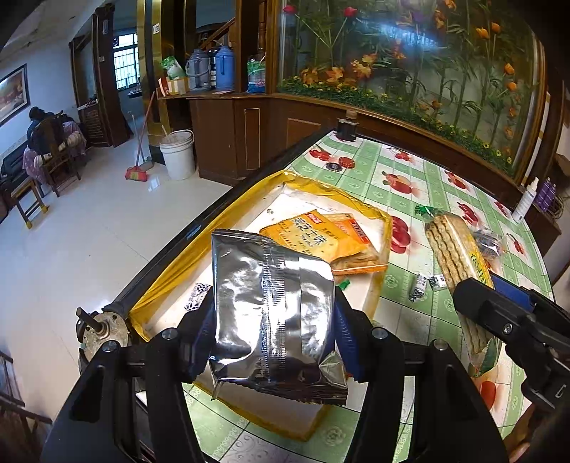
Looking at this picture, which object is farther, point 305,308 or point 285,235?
point 285,235

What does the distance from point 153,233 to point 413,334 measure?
4.995 feet

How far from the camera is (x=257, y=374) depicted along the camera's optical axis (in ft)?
0.276

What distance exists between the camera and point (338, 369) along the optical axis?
86mm

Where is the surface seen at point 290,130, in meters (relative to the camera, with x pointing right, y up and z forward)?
(0.108, 0.696, 1.357)

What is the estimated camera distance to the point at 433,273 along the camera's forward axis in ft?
0.832

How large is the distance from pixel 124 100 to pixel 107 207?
113.83 inches

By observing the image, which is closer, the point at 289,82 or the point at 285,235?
the point at 285,235

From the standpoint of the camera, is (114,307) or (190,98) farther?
(190,98)

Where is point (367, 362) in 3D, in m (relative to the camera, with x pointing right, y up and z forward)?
(0.033, -0.046, 0.064)

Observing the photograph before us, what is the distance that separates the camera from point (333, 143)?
55.6cm

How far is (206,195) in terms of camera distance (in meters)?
1.650

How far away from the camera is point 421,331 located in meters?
0.195

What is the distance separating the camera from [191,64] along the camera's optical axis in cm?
114.8

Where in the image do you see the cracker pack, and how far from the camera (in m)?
(452, 256), 0.088 m

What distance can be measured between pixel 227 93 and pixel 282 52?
1.557 ft

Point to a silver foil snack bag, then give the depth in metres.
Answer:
[273, 313], 0.095 metres

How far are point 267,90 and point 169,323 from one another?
57.94 inches

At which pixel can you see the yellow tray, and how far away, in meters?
[167, 271], 0.195 meters

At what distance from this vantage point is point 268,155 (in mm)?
1580
